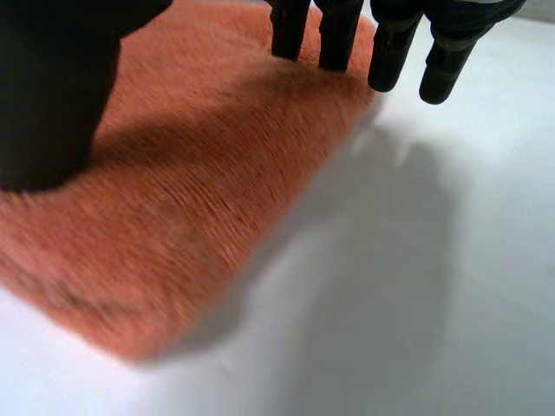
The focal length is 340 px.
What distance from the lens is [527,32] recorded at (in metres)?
0.402

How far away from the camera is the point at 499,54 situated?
0.317 m

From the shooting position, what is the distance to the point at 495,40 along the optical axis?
1.185ft

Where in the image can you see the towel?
[191,191]
